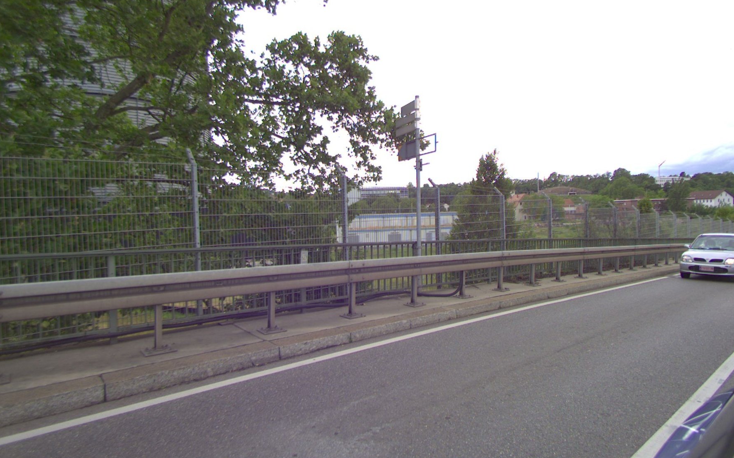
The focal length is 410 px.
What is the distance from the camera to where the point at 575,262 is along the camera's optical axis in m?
12.3

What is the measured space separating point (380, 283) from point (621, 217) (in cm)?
1233

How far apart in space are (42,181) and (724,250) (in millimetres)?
16506

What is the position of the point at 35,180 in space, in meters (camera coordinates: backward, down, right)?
(-5.01, -0.57, -4.07)

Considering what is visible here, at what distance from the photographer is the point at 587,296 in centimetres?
877

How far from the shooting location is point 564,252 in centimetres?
1031

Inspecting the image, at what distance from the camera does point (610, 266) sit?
1373 centimetres

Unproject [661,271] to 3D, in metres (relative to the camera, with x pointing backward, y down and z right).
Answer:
(-13.46, 1.33, 9.58)

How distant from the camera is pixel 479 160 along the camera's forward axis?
13852mm

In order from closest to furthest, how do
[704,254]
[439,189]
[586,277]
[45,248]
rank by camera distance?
1. [45,248]
2. [439,189]
3. [586,277]
4. [704,254]

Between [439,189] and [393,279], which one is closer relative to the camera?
[393,279]

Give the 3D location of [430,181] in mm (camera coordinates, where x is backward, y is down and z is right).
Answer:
(-8509, -944, 1315)

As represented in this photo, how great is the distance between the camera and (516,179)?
14.1m

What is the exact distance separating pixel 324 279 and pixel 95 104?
5263 mm

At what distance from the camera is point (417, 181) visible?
762cm

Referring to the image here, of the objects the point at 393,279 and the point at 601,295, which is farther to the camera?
the point at 601,295

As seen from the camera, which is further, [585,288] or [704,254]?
[704,254]

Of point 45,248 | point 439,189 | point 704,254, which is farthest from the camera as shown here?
point 704,254

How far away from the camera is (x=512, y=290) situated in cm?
837

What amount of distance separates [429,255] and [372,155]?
287 centimetres

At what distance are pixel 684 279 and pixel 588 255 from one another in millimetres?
3567

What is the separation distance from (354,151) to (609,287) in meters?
7.07

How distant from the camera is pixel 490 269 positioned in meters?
9.47
